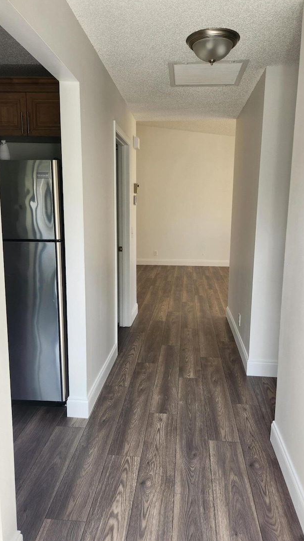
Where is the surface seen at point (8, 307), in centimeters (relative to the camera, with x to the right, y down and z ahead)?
(-93, 24, 256)

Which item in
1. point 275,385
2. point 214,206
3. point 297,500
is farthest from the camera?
point 214,206

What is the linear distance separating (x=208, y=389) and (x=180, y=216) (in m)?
5.92

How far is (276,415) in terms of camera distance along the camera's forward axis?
2327mm

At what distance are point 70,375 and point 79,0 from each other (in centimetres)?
213

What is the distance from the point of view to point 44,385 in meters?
2.62

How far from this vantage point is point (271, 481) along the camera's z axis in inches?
79.5

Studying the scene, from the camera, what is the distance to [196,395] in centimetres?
296

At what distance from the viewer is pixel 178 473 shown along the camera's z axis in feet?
6.83

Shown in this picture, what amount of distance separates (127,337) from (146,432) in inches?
70.3

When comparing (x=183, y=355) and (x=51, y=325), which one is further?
(x=183, y=355)

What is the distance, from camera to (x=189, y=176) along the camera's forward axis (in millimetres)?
8413

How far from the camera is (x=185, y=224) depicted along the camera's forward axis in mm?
8607

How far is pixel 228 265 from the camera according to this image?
339 inches

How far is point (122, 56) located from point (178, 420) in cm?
247

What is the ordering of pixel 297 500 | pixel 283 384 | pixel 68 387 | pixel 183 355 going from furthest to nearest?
pixel 183 355 → pixel 68 387 → pixel 283 384 → pixel 297 500

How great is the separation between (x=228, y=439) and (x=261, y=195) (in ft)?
5.85

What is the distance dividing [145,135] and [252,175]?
543cm

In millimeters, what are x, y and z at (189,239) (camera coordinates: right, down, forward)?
(834, -674, 8669)

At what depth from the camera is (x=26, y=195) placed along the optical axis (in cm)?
240

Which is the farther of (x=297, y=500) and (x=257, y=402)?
(x=257, y=402)

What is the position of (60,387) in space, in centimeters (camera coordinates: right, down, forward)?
(-61, 78, 261)
